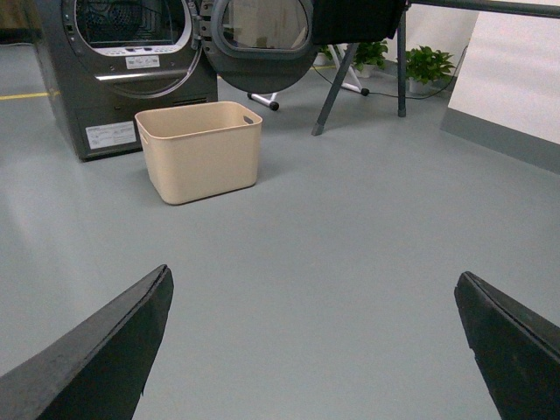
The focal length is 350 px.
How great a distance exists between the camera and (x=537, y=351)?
72mm

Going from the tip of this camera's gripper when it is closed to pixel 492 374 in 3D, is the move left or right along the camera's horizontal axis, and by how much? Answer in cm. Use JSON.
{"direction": "right", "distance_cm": 4.2}

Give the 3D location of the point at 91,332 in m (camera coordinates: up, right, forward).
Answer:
(-0.024, -0.039, 0.072)

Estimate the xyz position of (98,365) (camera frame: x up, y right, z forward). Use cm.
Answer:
(-2.9, -3.5, 6.7)

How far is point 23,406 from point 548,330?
0.101m

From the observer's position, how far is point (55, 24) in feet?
3.526

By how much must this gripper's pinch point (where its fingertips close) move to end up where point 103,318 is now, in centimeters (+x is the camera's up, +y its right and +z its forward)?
(-0.4, -4.9, -2.6)

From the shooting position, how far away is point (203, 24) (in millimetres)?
1288

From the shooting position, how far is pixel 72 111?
1.205 meters

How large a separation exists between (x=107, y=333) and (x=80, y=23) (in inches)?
57.37

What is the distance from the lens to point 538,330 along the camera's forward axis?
74 mm

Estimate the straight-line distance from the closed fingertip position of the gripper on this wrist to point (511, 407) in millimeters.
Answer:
55

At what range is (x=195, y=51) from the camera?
1.340 meters

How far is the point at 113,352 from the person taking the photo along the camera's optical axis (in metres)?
0.072

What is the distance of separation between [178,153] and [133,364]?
102.4 cm

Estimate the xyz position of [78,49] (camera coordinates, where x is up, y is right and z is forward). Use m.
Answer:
(0.544, -0.661, 1.135)

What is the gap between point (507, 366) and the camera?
0.265 feet

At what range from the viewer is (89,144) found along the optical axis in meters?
1.288

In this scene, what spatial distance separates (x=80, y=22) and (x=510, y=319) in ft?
4.901
